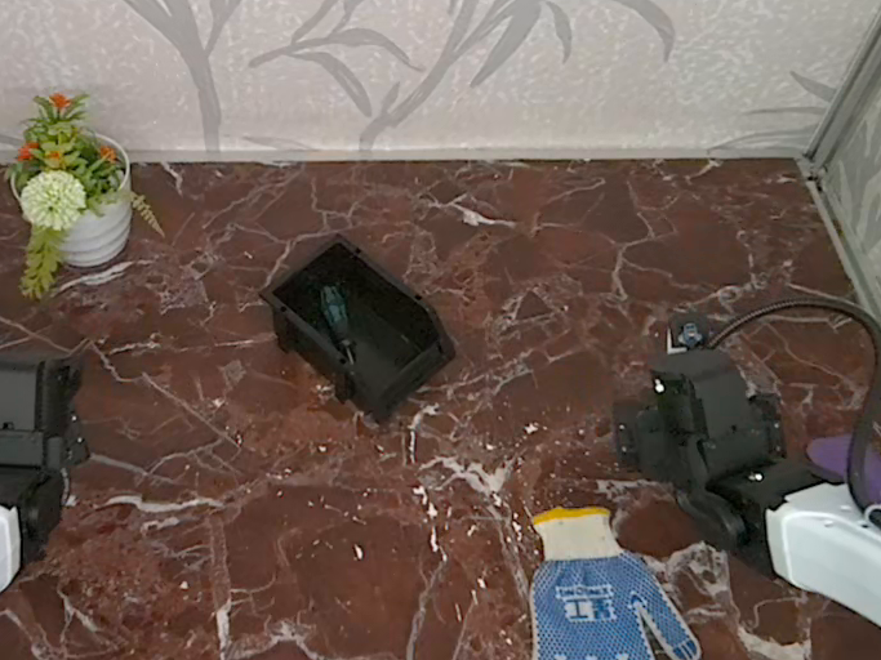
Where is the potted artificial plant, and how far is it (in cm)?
(69, 182), 99.0 cm
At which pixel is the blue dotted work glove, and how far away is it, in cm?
(597, 612), 86.1 cm
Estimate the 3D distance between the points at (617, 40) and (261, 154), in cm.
47.6
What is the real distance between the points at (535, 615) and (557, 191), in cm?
54.1
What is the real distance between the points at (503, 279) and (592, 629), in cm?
40.3
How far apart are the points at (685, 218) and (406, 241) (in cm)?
35.3
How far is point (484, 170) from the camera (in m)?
1.228
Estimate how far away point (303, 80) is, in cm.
118.7
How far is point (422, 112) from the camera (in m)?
1.229
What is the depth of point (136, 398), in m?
1.017
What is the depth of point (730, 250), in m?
1.160
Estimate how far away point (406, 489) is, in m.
0.950
